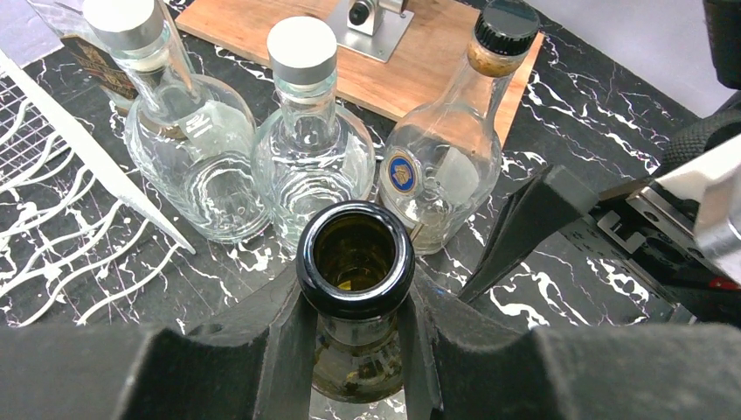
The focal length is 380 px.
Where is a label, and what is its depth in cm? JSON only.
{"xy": [402, 175], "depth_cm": 26.9}
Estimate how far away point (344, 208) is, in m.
0.109
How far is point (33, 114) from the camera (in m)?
0.426
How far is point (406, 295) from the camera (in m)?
0.103
